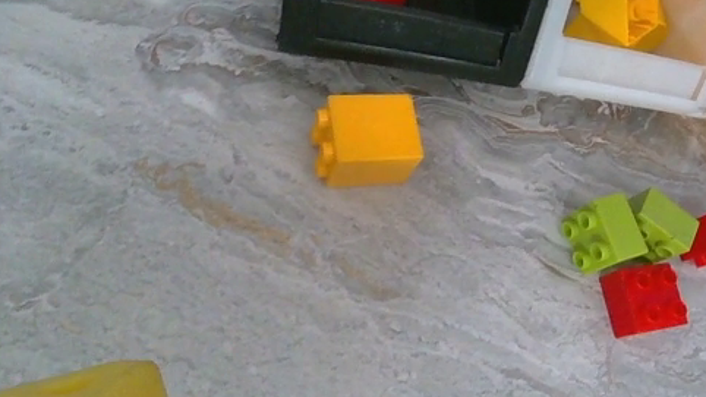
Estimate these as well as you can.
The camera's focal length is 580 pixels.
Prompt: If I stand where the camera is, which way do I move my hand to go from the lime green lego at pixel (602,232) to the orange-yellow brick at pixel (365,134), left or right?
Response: Left.

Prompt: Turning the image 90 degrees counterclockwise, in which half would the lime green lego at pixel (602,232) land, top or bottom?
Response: Top.

